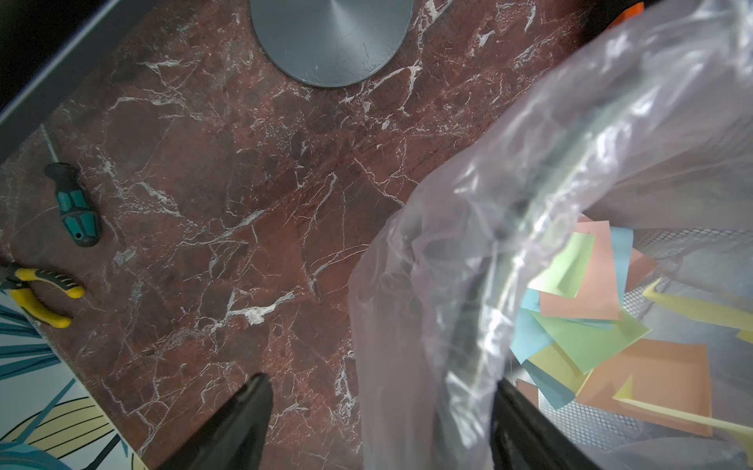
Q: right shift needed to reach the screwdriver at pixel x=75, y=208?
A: no
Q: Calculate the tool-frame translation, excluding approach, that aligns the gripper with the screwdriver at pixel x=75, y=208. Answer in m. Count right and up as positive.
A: [-0.357, -0.028]
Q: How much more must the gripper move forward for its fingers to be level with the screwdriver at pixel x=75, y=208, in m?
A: 0.230
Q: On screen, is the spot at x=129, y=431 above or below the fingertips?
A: below
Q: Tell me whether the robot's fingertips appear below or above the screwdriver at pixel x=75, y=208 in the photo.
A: below
